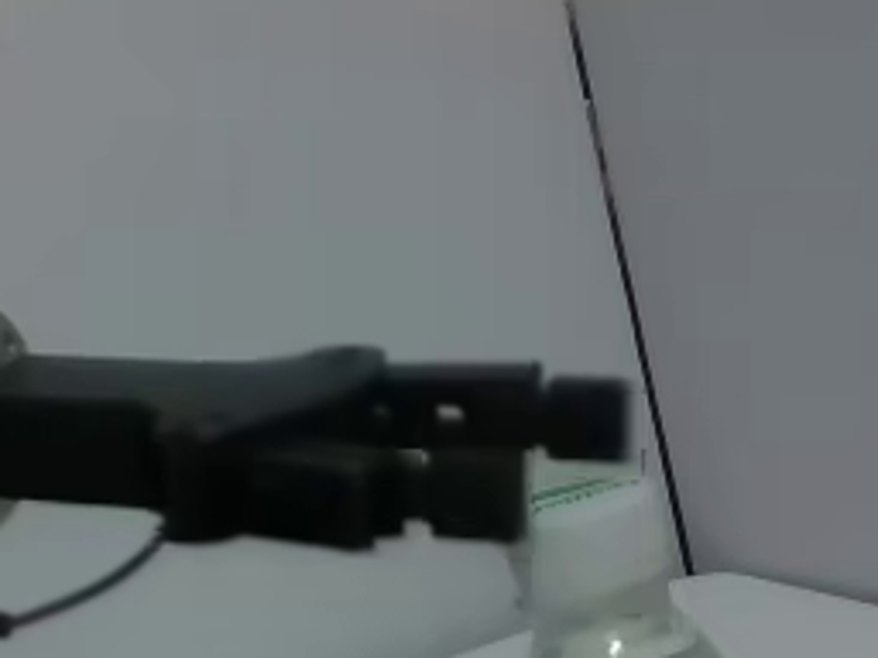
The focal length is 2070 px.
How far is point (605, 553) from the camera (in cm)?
41.4
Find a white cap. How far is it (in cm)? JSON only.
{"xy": [601, 543], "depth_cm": 41.4}
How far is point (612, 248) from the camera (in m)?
0.997
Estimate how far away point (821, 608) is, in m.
0.904
